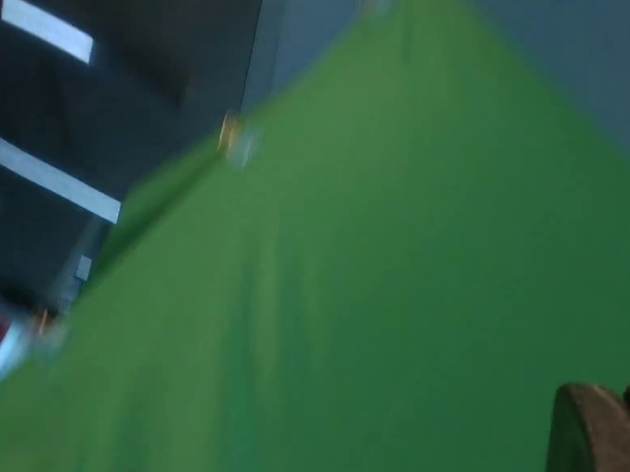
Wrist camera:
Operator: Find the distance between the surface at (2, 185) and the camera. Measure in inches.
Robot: 111.7 in
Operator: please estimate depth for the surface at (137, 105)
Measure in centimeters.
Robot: 255.4 cm
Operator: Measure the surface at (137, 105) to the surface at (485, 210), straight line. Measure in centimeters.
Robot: 209.8 cm
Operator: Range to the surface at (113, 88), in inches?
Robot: 100.3 in
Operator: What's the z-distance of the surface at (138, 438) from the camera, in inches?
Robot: 23.2 in
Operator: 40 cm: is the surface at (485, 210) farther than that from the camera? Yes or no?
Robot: Yes
